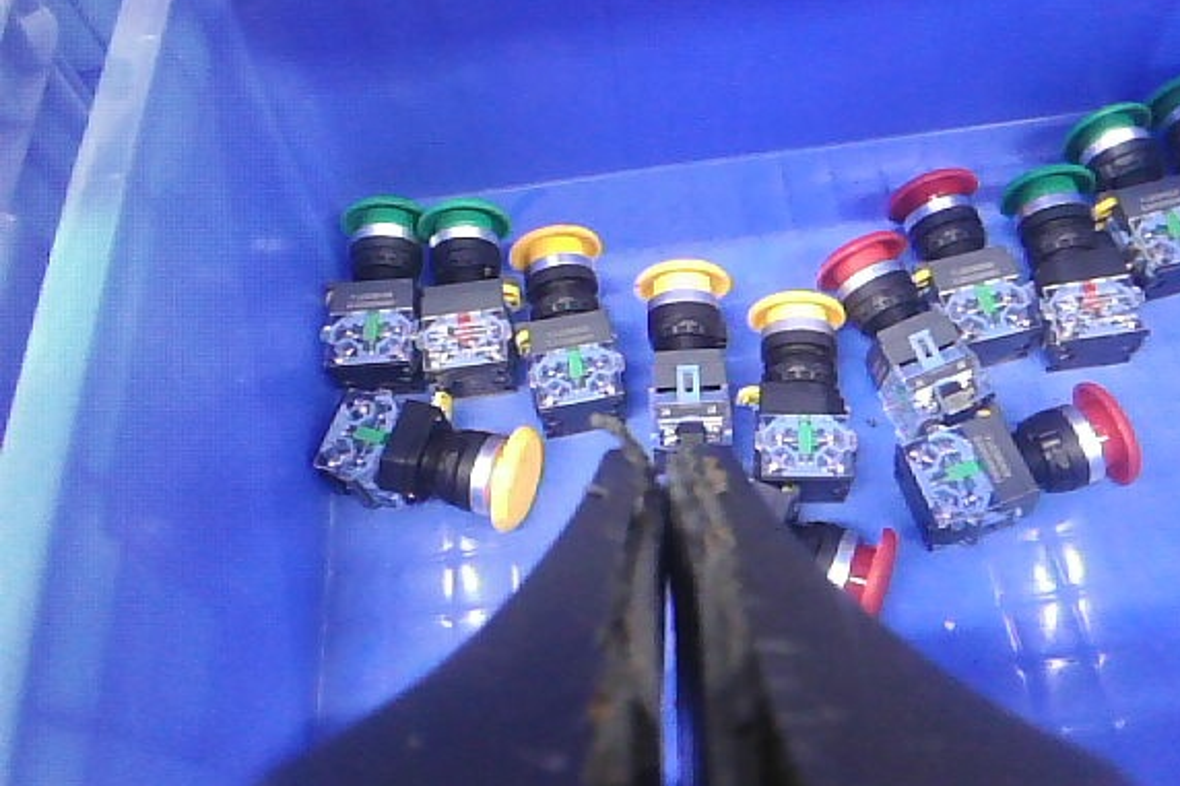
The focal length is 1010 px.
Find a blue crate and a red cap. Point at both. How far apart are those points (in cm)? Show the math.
Blue crate: pixel (704, 56), depth ≈ 40.5 cm
Red cap: pixel (945, 180), depth ≈ 40.8 cm
Difference in the image plane ≈ 10.9 cm
Depth difference = 40.8 - 40.5 = 0.3 cm
Total distance = √(difference in the image plane² + depth difference²) = √(10.9² + 0.3²) = 10.9 cm
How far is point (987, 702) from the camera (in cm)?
6.5
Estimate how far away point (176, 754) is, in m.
0.258
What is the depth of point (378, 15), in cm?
36.8
